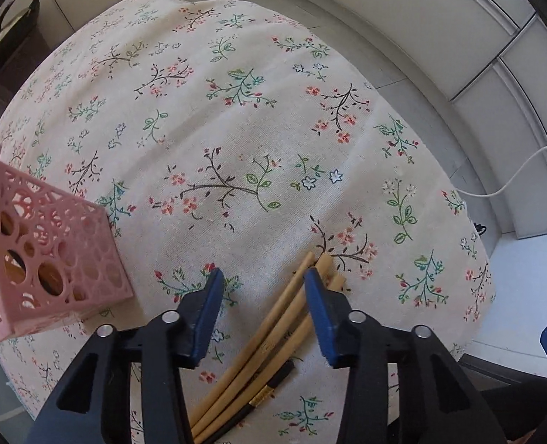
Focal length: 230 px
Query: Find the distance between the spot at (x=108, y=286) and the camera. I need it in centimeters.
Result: ~10.1 cm
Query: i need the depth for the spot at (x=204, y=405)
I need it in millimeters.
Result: ~111 mm
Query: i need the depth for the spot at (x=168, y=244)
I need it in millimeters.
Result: ~131 mm
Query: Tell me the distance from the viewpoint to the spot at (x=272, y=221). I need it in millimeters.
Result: ~137 mm
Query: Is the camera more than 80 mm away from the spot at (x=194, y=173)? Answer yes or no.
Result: Yes
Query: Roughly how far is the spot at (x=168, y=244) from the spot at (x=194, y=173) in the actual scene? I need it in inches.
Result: ~1.9 in
